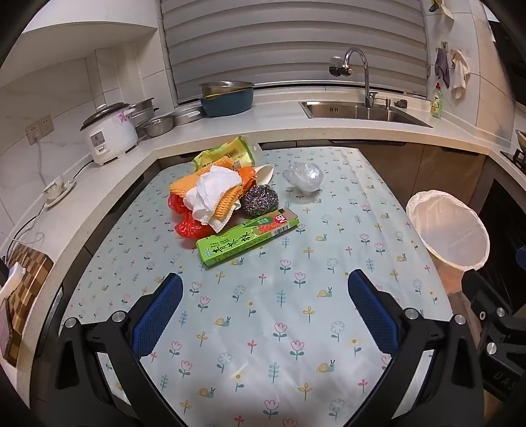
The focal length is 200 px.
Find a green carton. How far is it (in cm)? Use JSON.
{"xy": [216, 248], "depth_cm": 30.0}
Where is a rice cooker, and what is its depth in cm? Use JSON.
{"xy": [108, 131], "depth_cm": 58.2}
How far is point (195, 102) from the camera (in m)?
1.06
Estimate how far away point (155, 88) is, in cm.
96.1
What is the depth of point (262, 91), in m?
1.01
